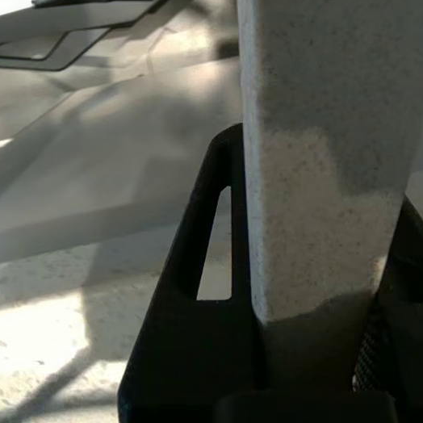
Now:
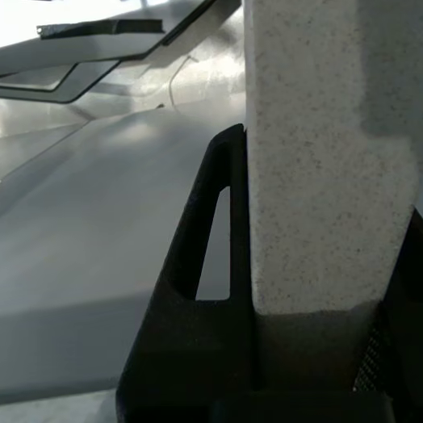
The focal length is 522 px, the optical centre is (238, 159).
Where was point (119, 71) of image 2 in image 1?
[103, 42]
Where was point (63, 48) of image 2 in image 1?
[56, 17]
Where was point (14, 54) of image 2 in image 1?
[7, 23]
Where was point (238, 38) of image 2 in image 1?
[212, 10]
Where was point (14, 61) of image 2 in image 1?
[7, 30]
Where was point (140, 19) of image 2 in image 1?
out of view
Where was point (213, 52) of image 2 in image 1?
[189, 24]
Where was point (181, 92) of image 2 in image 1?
[159, 62]
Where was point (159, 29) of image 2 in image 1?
out of view
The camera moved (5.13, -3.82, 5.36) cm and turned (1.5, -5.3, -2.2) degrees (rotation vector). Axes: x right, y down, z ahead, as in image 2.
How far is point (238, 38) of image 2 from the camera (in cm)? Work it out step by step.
Same point in image 1: (212, 10)
Lens distortion: small
With the camera's turn undone = (212, 10) rotated by (-1.5, 5.3, 2.2) degrees = (266, 25)
Shift in x = 266 − 238 = 28 px
Pixels from centre = 266 − 238 = 28 px
Depth = (focal length × move right − pixels from centre × move ahead) / shift = (522 × 5.13 − 28 × 5.36) / 28 = (2677.86 − 150.08) / 28 = 2527.78 / 28 = 90.3 cm
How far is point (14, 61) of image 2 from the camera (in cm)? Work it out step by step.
Same point in image 1: (7, 30)
Lens distortion: small
With the camera's turn undone = (7, 30) rotated by (-1.5, 5.3, 2.2) degrees = (68, 41)
Shift in x = 68 − 14 = 54 px
Pixels from centre = 68 − 238 = -170 px
Depth = (focal length × move right − pixels from centre × move ahead) / shift = (522 × 5.13 − (-170) × 5.36) / 54 = (2677.86 − (-911.2)) / 54 = 3589.06 / 54 = 66.5 cm
